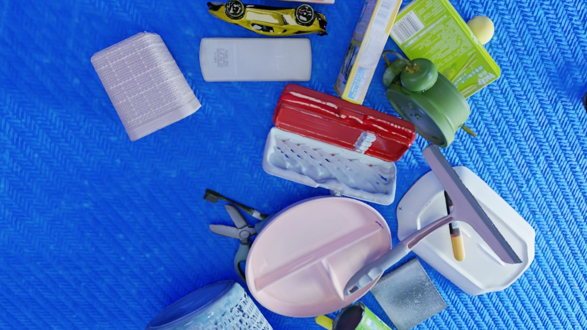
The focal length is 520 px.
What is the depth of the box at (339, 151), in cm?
73.1
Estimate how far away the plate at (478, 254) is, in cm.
84.8
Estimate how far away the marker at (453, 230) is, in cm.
80.8
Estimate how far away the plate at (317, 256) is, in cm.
79.7
